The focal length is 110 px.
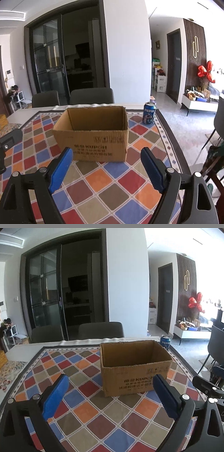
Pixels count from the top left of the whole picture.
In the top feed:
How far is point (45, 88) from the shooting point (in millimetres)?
1732

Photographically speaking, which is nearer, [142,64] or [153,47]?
[142,64]

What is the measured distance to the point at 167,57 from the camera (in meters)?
2.805

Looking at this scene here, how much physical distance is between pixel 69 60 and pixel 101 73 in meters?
2.463

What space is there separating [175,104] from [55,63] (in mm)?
2954

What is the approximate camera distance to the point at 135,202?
0.209 metres

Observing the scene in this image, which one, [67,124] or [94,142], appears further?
[67,124]

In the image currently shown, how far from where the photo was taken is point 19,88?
1577 millimetres

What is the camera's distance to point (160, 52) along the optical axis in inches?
126.50

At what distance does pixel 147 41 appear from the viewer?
3.812ft

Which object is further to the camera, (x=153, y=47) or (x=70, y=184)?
(x=153, y=47)

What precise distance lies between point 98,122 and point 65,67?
4.946ft

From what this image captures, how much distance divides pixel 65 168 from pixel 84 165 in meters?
0.288

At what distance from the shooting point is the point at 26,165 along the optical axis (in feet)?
0.973

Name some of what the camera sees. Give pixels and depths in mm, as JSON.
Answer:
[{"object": "blue Pepsi can", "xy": [148, 112], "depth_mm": 505}]

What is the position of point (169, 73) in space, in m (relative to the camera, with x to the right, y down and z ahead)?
(1.901, -1.295, 2.960)

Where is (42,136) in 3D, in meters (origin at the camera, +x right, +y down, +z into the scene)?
(-0.374, 0.131, 0.477)

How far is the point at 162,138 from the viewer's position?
435mm
